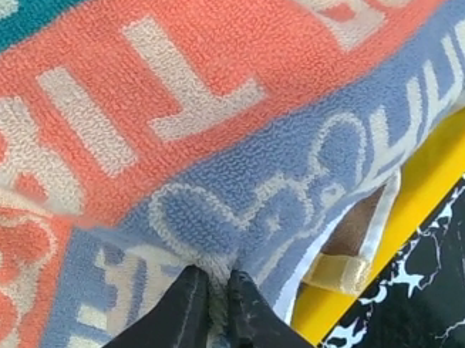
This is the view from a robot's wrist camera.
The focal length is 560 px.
the pinched towel at pixel x=196, y=87 forward distance from tips along the gripper's pointing direction:
37 millimetres.
the pinched towel at pixel x=196, y=87 sideways distance from gripper:
6 millimetres left.
